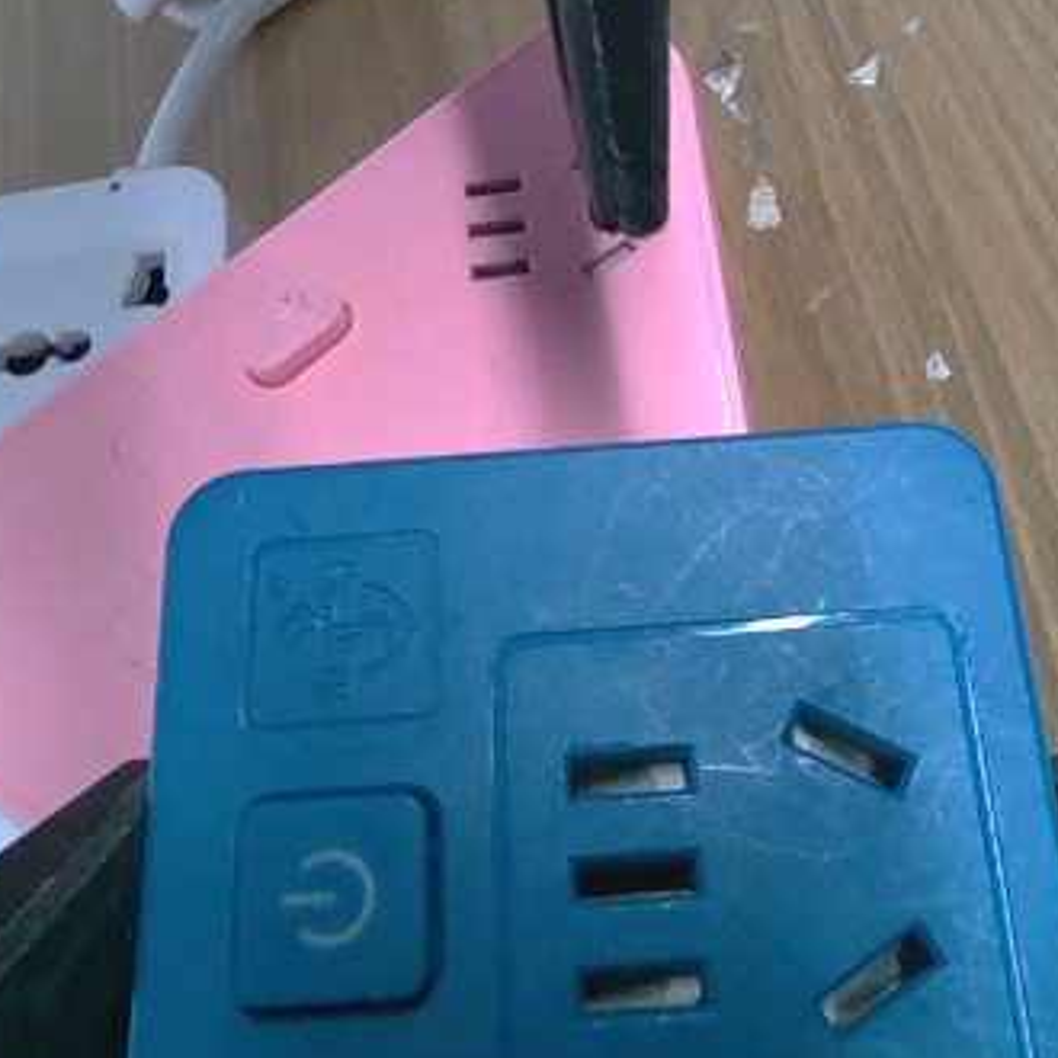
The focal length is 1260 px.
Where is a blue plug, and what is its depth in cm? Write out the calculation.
Position in the image: (601, 790)
Endpoints: (152, 785), (1049, 785)
Size in pixels = 1049 - 152 = 897 px
Real size: about 5.7 cm
Depth = focal length * real size / size in pixels = 1260 * 5.7 / 897 = 8.0 cm
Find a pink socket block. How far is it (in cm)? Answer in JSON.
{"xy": [444, 309], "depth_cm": 16.1}
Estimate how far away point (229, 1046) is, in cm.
7.2
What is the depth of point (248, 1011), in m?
0.073
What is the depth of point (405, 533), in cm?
8.7
